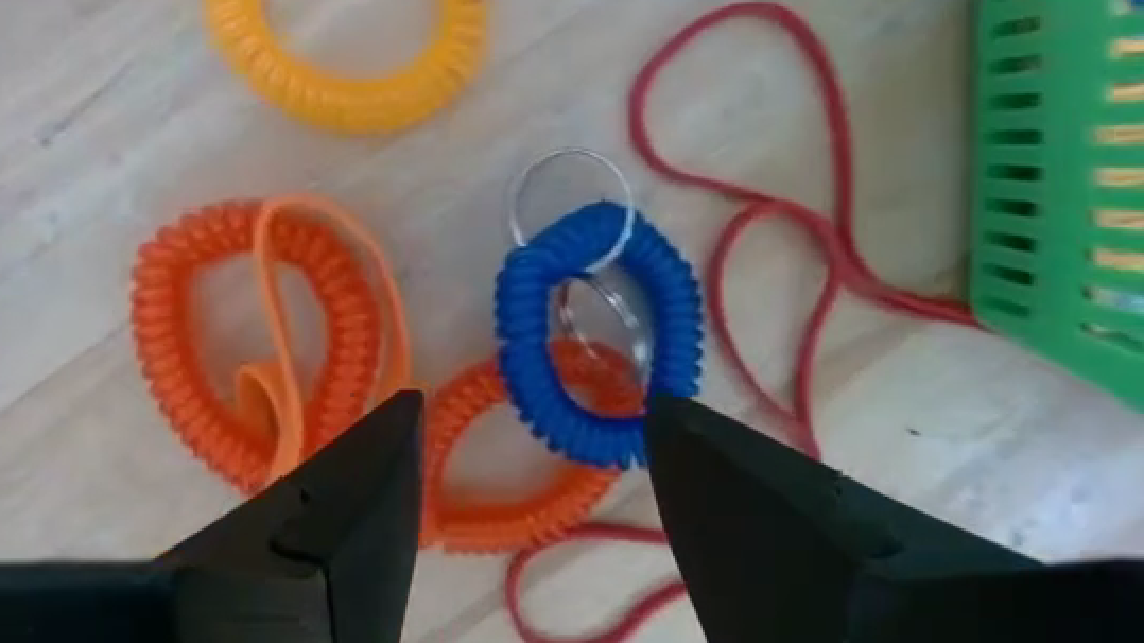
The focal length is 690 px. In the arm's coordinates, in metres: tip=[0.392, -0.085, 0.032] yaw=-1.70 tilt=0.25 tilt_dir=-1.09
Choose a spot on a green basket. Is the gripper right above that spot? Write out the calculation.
Green basket: pixel (1060, 51)
Going straight down, the gripper lands at: (505, 371)
Error right in the picture ≈ 0.100 m
Error up in the picture ≈ 0.058 m
Picture right, in the arm's axes = (cos(yaw), sin(yaw)) = (cos(-1.70), sin(-1.70)) = (-0.129, -0.992)
Picture up, in the arm's axes = (-sin(yaw), cos(yaw)) = (0.992, -0.129)
Move = error right × picture right + error up × picture up = 0.100 × (-0.129, -0.992) + 0.058 × (0.992, -0.129) = (0.045, -0.107) m
Goal = tip + move = (0.392, -0.085) + (0.045, -0.107) = (0.437, -0.192) m
Length of the move = √(0.045² + (-0.107)²) = 0.116 m
Lined up (within 0.02 m)? 0.116 ≥ 0.02, so no
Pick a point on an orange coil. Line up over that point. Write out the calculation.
Orange coil: pixel (249, 438)
Going straight down, the gripper lands at: (505, 371)
Error right in the picture ≈ -0.048 m
Error up in the picture ≈ -0.012 m
Picture right, in the arm's axes = (cos(yaw), sin(yaw)) = (cos(-1.70), sin(-1.70)) = (-0.129, -0.992)
Picture up, in the arm's axes = (-sin(yaw), cos(yaw)) = (0.992, -0.129)
Move = error right × picture right + error up × picture up = -0.048 × (-0.129, -0.992) + (-0.012) × (0.992, -0.129) = (-0.006, 0.049) m
Goal = tip + move = (0.392, -0.085) + (-0.006, 0.049) = (0.386, -0.036) m
Length of the move = √((-0.006)² + 0.049²) = 0.049 m
Lined up to begin with (within 0.02 m)? 0.049 ≥ 0.02, so no
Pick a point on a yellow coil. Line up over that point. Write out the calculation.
Yellow coil: pixel (353, 105)
Going straight down, the gripper lands at: (505, 371)
Error right in the picture ≈ -0.026 m
Error up in the picture ≈ 0.049 m
Picture right, in the arm's axes = (cos(yaw), sin(yaw)) = (cos(-1.70), sin(-1.70)) = (-0.129, -0.992)
Picture up, in the arm's axes = (-sin(yaw), cos(yaw)) = (0.992, -0.129)
Move = error right × picture right + error up × picture up = -0.026 × (-0.129, -0.992) + 0.049 × (0.992, -0.129) = (0.052, 0.019) m
Goal = tip + move = (0.392, -0.085) + (0.052, 0.019) = (0.444, -0.066) m
Length of the move = √(0.052² + 0.019²) = 0.055 m
Lined up to begin with (within 0.02 m)? 0.055 ≥ 0.02, so no
